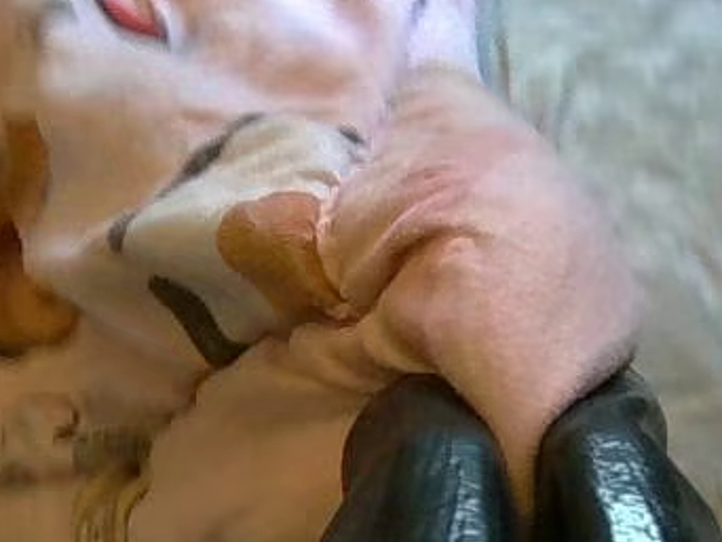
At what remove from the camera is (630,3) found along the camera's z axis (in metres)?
0.73

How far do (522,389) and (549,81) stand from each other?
1.925 feet

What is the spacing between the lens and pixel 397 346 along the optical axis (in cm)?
8.8

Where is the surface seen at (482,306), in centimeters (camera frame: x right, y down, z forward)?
(1.2, 0.4, 8.0)

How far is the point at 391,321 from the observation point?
0.293ft

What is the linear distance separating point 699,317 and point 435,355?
0.45m

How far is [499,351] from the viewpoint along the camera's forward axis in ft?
0.25

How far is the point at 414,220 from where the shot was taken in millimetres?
97

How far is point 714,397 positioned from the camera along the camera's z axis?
1.454ft

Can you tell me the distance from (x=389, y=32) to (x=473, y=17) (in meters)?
0.12

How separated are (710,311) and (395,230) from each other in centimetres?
44.0

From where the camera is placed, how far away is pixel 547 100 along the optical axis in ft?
2.00

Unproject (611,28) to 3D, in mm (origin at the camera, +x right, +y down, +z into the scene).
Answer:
(205, -199, 696)

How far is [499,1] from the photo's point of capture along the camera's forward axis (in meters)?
0.69

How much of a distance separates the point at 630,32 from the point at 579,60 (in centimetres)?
7.6

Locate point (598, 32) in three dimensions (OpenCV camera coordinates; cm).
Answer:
(19.2, -19.3, 68.7)

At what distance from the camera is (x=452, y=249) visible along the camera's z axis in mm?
88
